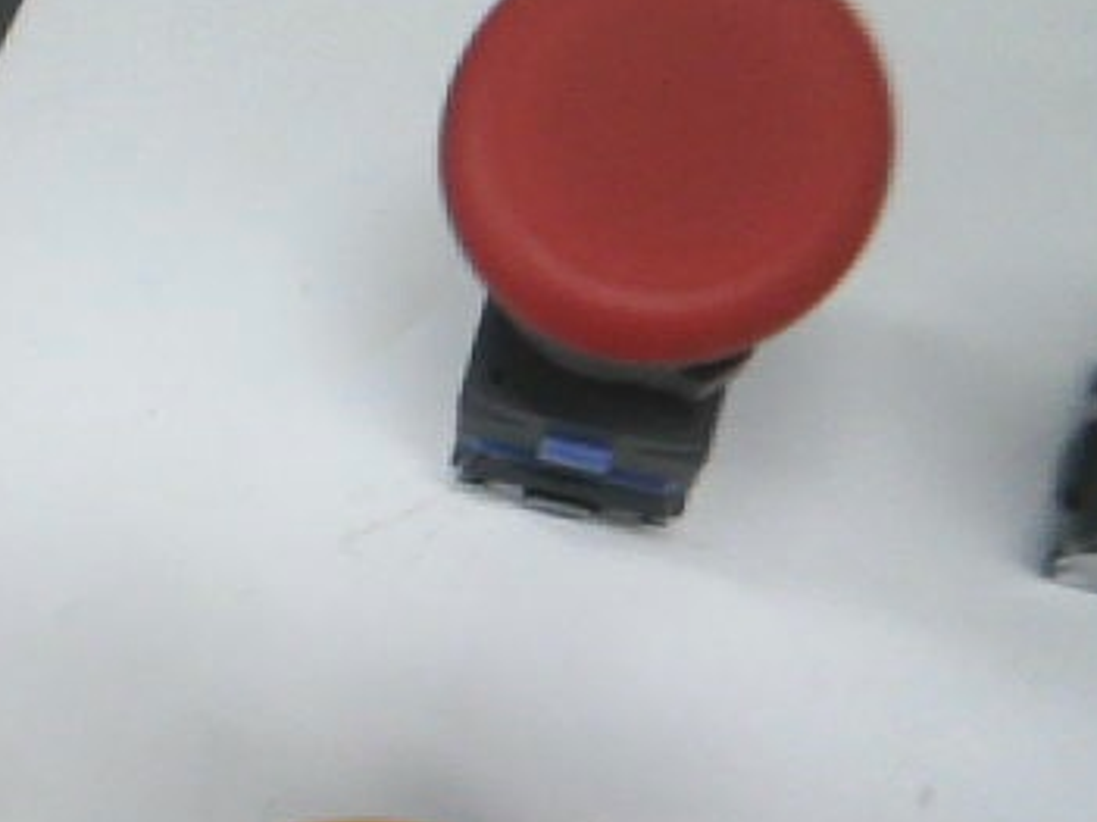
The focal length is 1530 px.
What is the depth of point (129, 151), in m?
0.22
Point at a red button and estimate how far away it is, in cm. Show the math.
Location: (667, 129)
Edges: (445, 148), (892, 148)
Size in the image = 892 − 445 = 447 px
True size ≈ 3.8 cm
Depth = focal length × true size ÷ size in the image = 1530 × 3.8 ÷ 447 = 13.0 cm
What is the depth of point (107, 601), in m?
0.21
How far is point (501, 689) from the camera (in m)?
0.20
